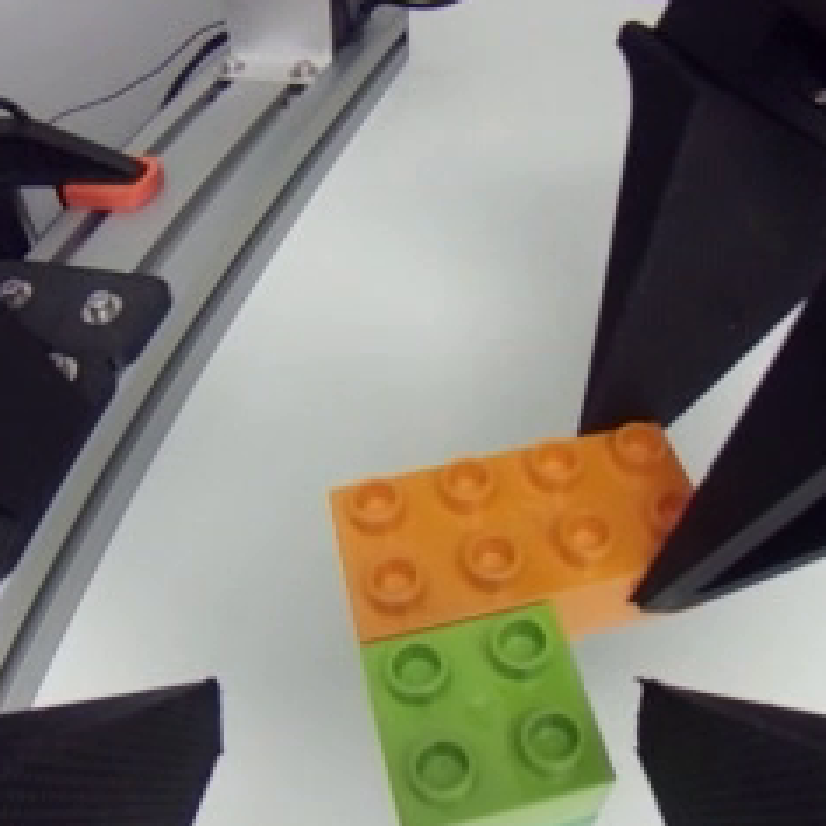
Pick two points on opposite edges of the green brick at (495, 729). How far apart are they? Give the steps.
Real size: about 3.0 cm
Opposite edges: (386, 757), (587, 707)
Size in the image = sqrt((587 - 386)^2 + (757 - 707)^2) = 207 px
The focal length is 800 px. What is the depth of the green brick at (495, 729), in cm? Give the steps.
Depth = focal length * real size / size in the image = 800 * 3.0 / 207 = 11.6 cm
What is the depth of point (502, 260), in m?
0.328
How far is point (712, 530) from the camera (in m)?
0.110
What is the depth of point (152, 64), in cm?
112.0
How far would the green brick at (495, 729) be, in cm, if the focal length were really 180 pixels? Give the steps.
Depth = focal length * real size / size in the image = 180 * 3.0 / 207 = 2.6 cm
